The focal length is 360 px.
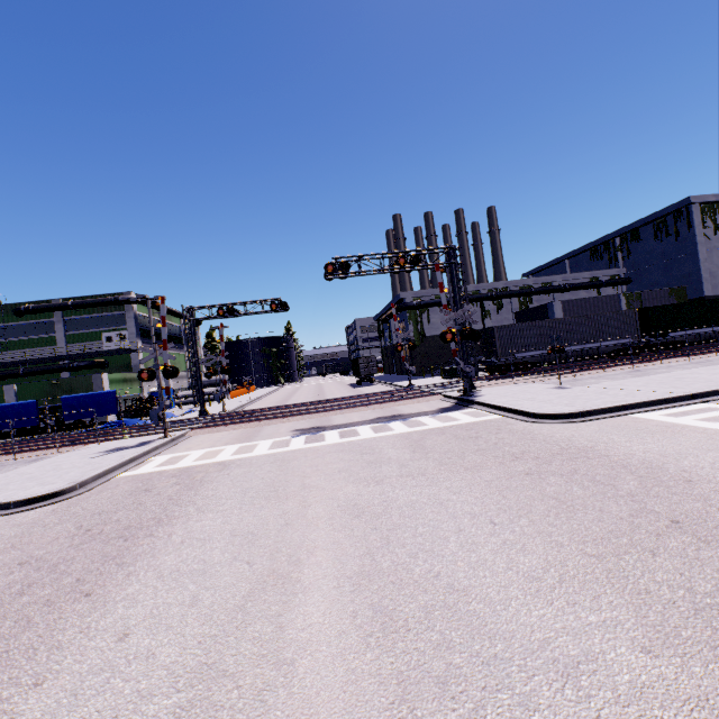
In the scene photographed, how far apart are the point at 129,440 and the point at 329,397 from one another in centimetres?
1779

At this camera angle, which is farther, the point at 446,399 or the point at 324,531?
the point at 446,399

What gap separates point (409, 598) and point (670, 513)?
425 cm

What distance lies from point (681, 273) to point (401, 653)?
2123 inches

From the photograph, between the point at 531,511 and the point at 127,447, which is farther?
the point at 127,447

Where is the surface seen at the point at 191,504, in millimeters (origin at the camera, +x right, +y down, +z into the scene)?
(-4037, 3497, 8641)

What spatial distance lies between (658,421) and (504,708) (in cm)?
1092

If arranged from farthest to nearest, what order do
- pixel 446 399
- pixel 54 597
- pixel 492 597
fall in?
pixel 446 399 → pixel 54 597 → pixel 492 597

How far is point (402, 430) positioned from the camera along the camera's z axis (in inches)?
556

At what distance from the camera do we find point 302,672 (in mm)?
3426

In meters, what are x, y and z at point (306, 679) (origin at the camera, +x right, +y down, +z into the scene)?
(-0.50, 2.97, 3.35)

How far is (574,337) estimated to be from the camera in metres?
28.9

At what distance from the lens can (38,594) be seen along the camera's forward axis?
545 cm

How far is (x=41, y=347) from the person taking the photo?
4288 cm

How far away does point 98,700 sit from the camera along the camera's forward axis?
11.2ft

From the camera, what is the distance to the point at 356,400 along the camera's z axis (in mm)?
27031

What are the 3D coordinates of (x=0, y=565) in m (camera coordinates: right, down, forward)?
(-6.65, 3.82, 6.66)

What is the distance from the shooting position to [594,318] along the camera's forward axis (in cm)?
2908

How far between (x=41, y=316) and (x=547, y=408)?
5432 centimetres

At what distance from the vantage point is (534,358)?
28.4 meters

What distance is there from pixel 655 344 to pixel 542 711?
3543cm

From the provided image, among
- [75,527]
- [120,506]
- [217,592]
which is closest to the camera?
[217,592]

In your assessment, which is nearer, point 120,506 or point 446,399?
point 120,506
